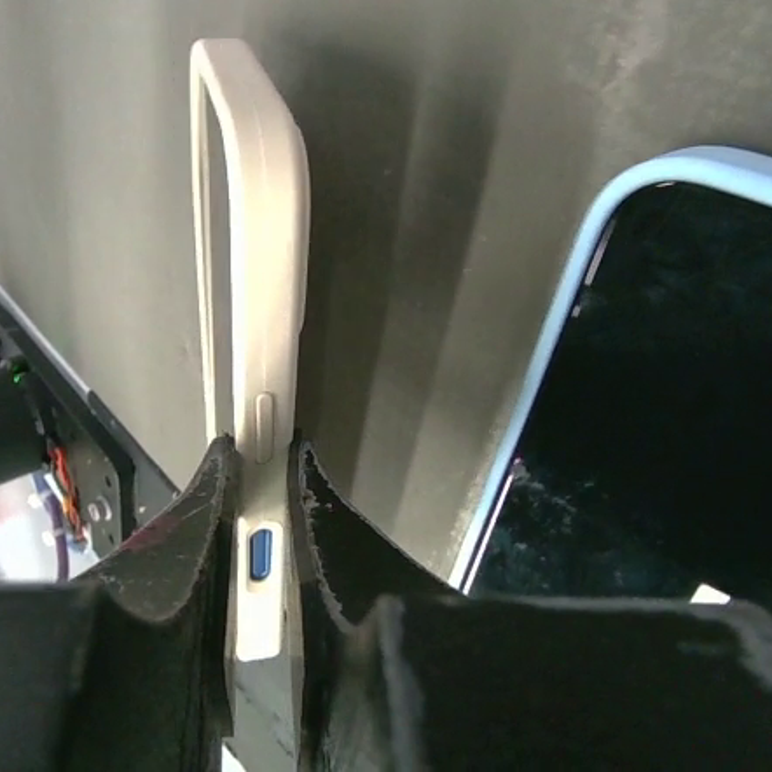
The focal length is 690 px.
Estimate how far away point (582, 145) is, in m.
0.113
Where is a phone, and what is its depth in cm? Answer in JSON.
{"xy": [248, 151], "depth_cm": 10.3}
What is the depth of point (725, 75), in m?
0.095
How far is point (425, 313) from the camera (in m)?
0.152
